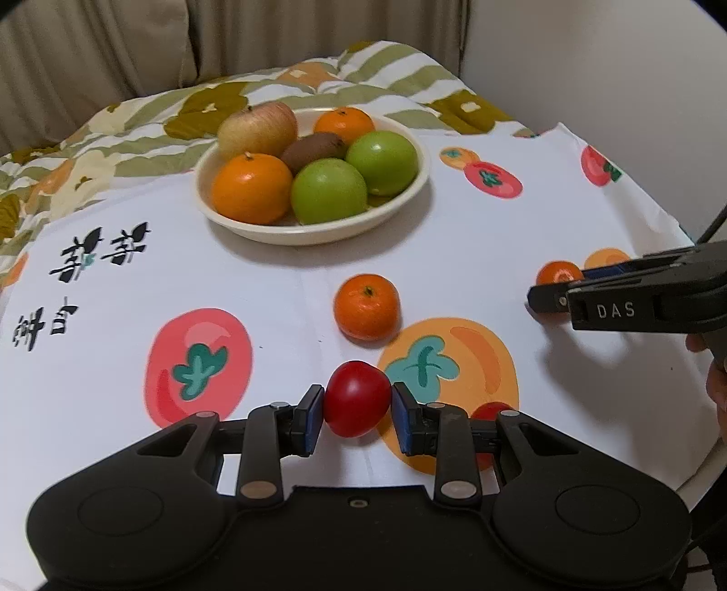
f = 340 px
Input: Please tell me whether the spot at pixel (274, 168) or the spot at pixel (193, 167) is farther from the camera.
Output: The spot at pixel (193, 167)
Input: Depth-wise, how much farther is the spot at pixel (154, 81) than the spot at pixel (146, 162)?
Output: 7.4 inches
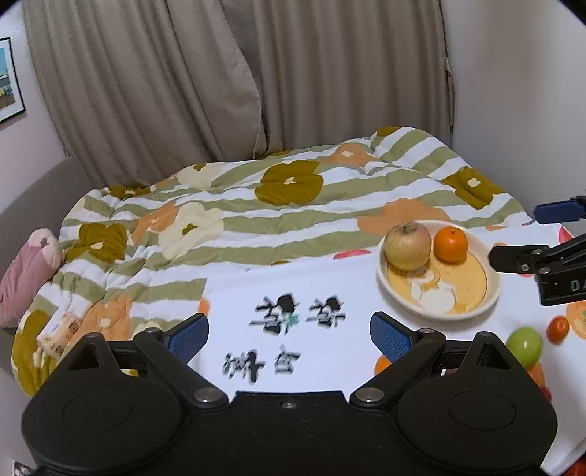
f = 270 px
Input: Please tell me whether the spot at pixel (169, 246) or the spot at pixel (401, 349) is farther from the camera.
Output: The spot at pixel (169, 246)
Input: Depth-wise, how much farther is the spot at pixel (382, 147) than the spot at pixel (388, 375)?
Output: 41.6 inches
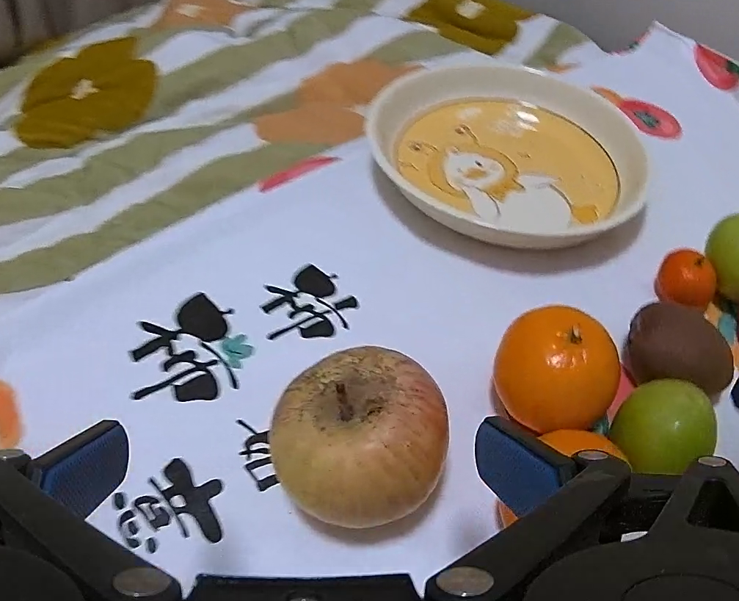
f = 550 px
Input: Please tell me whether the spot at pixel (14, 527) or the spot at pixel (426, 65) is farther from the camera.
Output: The spot at pixel (426, 65)
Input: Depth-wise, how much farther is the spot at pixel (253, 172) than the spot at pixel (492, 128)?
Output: 9.8 inches
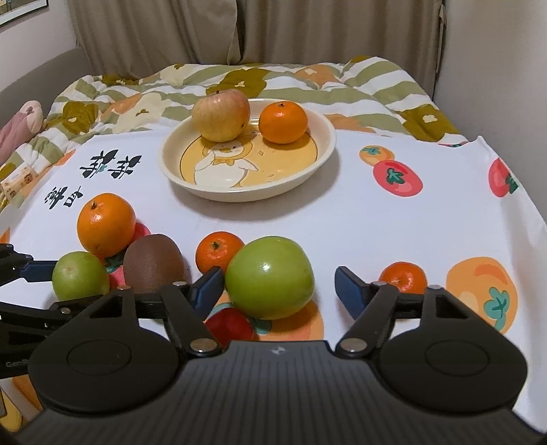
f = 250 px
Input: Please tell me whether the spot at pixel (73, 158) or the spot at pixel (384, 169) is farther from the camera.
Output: The spot at pixel (73, 158)
